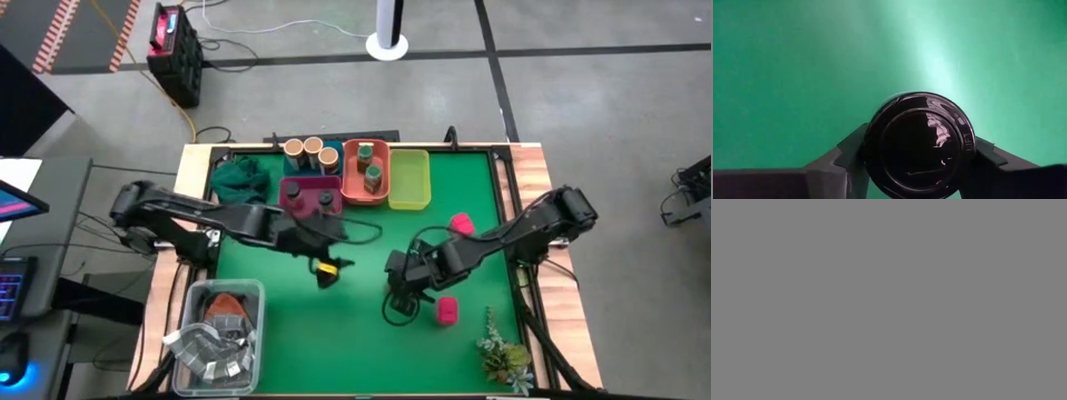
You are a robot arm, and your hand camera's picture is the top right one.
What is the Euclidean distance from the gripper fingertips to the dark-lidded spice jar seen at 918,144?
roughly 36 mm

